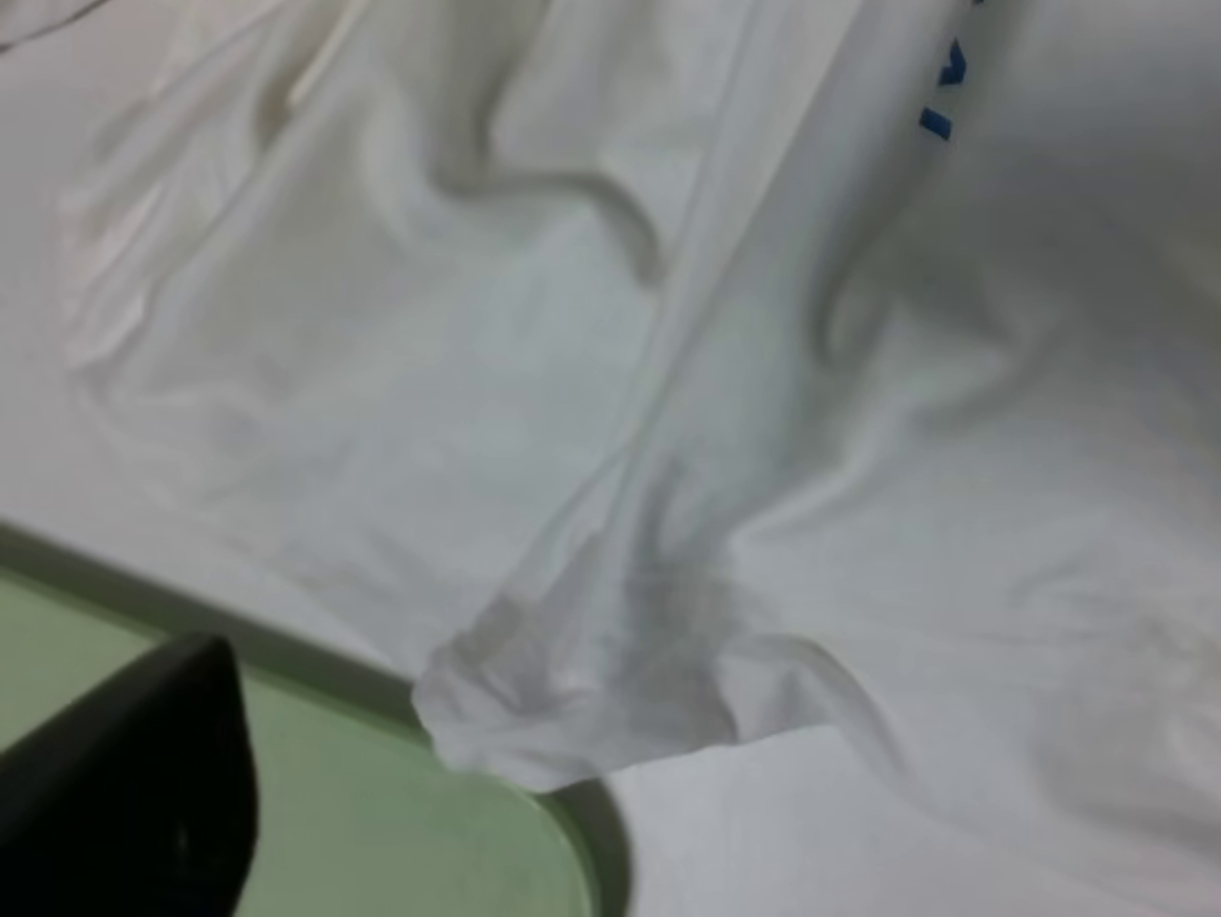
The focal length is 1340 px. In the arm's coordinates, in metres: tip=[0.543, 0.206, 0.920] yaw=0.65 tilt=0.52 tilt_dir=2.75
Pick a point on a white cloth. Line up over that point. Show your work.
White cloth: at (1013, 471)
Going straight down, the gripper lands at: (954, 563)
Gap right in the picture ≈ 0.012 m
Gap up in the picture ≈ 0.020 m
Picture right, in the arm's axes = (cos(yaw), sin(yaw)) = (cos(0.65), sin(0.65)) = (0.796, 0.605)
Picture up, in the arm's axes = (-sin(yaw), cos(yaw)) = (-0.605, 0.796)
Move = gap right * picture right + gap up * picture up = 0.012 * (0.796, 0.605) + 0.020 * (-0.605, 0.796) = (-0.003, 0.023) m
New position = tip + move = (0.543, 0.206) + (-0.003, 0.023) = (0.540, 0.229) m
Length of the move = sqrt((-0.003)^2 + 0.023^2) = 0.023 m
Lined up before moving (within 0.02 m)? 0.023 >= 0.02, so no
